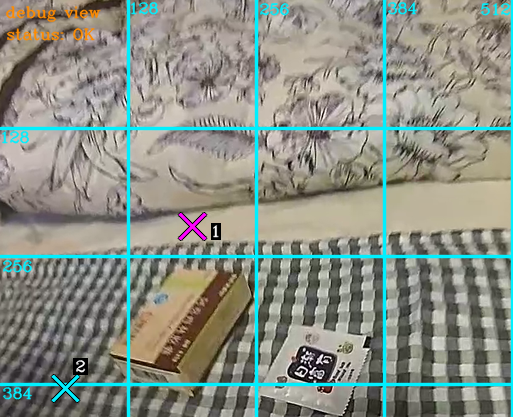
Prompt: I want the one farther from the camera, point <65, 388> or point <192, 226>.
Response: point <192, 226>

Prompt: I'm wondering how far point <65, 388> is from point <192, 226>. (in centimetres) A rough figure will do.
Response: 23

